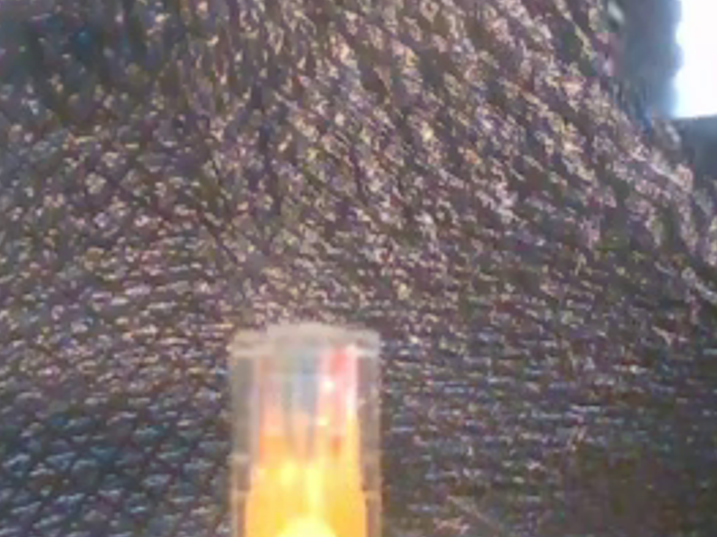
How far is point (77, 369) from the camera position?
1.602 ft

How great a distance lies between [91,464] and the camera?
0.483 meters

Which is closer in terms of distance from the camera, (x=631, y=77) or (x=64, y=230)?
(x=64, y=230)

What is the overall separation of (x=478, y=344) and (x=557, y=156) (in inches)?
2.62

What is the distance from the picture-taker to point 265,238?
1.660 feet

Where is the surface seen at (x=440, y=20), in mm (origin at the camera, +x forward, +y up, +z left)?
(529, 79, -26)

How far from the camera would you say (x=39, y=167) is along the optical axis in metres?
0.499

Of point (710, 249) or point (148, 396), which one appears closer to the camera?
point (148, 396)

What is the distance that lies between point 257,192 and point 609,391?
124mm

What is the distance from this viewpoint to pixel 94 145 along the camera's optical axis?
503 mm

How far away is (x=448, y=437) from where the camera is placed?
501mm

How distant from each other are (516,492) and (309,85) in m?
0.141

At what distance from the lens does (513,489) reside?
50.1 cm

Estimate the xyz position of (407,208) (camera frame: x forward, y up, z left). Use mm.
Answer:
(515, 19, -15)

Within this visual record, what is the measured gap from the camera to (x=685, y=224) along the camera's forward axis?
1.738 ft

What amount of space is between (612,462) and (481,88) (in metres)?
0.124

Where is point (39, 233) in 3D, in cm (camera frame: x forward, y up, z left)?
(49.5, 1.1, 9.5)

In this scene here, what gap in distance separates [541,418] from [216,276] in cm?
10.8

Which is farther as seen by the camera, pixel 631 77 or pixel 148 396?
pixel 631 77

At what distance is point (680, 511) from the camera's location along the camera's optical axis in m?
0.508

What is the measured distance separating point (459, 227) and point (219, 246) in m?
0.075
